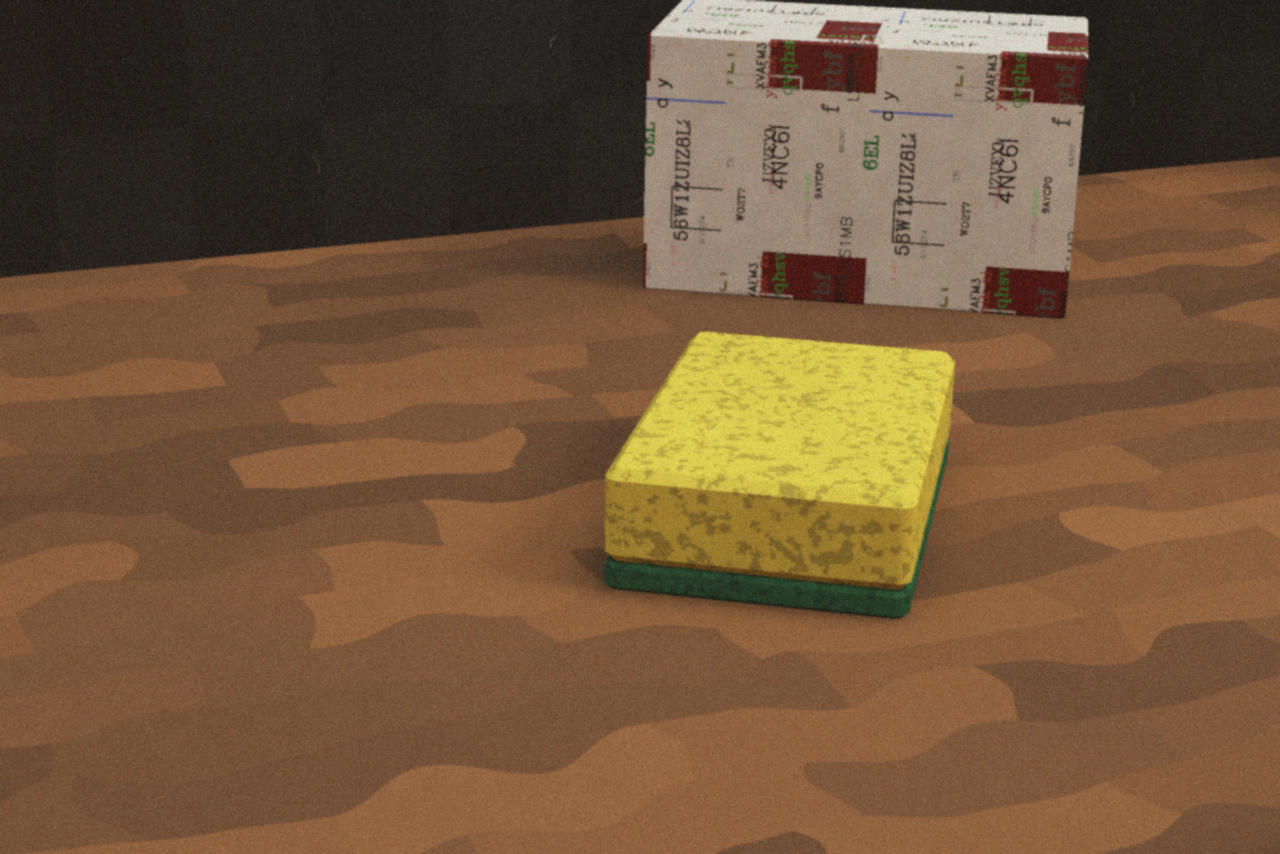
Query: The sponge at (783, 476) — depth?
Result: 45.5cm
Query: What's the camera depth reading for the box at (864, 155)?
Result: 64.0cm
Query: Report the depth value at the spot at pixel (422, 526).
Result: 49.5cm
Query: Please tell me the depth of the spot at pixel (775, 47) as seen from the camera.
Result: 63.4cm
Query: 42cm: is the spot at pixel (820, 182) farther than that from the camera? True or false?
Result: true
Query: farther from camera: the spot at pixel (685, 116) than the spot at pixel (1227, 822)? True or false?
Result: true
